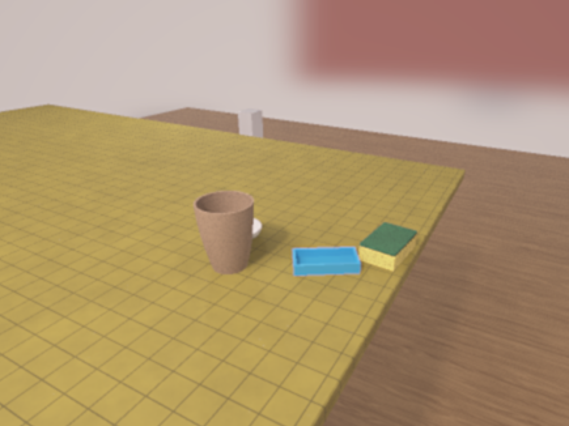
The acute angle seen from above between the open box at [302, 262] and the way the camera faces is 89°.
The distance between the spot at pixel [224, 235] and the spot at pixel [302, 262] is 14.4 cm.
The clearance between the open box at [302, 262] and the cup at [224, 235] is 7.0 cm.
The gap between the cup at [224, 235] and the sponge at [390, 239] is 17.7 cm.
